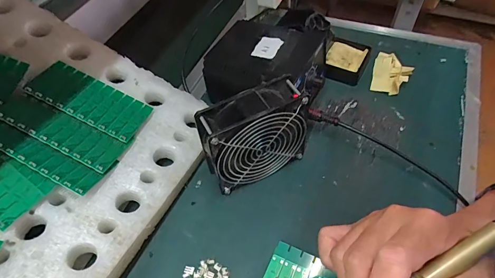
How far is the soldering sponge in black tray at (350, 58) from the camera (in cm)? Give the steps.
Endpoints: (352, 41), (340, 82)
Actual size: about 6.7 cm
Size in pixels = sqrt((352 - 340)^2 + (82 - 41)^2) = 43 px
Focal length: about 340 px
Distance = focal length * actual size / size in pixels = 340 * 6.7 / 43 = 53.0 cm
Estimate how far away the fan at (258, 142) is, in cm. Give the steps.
Endpoints: (202, 147), (308, 100)
Actual size: about 13.7 cm
Size in pixels = sqrt((308 - 202)^2 + (147 - 100)^2) = 116 px
Distance = focal length * actual size / size in pixels = 340 * 13.7 / 116 = 40.2 cm
